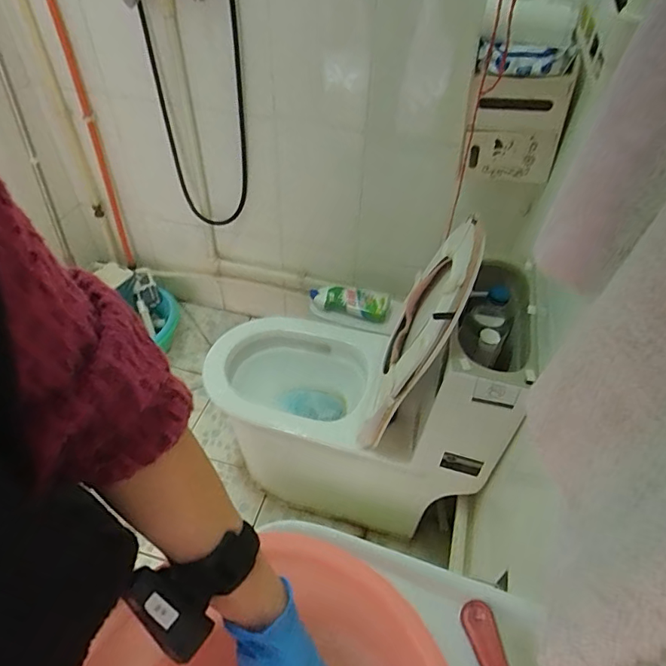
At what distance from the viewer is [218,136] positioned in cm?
132.2

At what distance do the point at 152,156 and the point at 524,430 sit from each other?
3.915 ft

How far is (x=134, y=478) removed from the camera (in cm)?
33.1

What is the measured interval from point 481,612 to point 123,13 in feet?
4.44

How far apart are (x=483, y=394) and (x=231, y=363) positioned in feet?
2.37

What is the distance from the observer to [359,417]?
1035mm

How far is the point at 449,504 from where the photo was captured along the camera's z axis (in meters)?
1.29

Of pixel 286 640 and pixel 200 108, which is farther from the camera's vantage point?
pixel 200 108

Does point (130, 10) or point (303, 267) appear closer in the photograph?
point (130, 10)

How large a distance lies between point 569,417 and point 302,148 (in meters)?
1.28

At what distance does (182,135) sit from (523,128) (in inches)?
34.06

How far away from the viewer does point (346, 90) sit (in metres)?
1.17

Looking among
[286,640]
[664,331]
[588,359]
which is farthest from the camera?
[286,640]

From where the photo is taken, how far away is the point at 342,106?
121.2cm

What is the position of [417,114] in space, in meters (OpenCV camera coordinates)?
(0.222, -0.577, 1.300)

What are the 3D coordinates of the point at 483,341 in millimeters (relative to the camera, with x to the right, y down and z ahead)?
(273, 16, 894)

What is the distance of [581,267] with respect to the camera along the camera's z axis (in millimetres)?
317

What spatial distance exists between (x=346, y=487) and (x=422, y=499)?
193 millimetres

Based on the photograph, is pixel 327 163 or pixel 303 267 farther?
pixel 303 267

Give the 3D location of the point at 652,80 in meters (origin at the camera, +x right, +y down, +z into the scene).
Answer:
(0.163, -0.129, 0.252)

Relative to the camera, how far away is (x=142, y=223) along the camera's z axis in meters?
1.57

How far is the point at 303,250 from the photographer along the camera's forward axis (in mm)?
1559

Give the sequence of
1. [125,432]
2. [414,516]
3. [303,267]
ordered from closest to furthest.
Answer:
[125,432]
[414,516]
[303,267]
